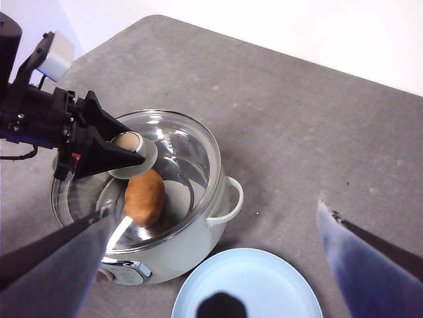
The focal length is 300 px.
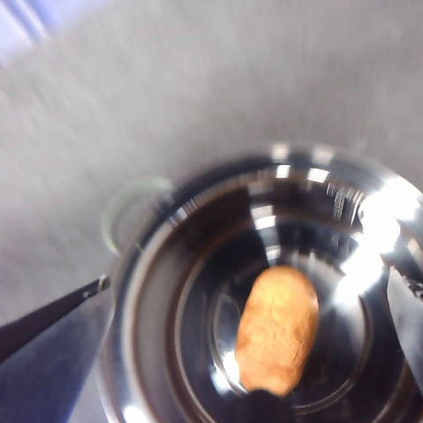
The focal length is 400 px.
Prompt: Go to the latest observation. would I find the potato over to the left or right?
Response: Right

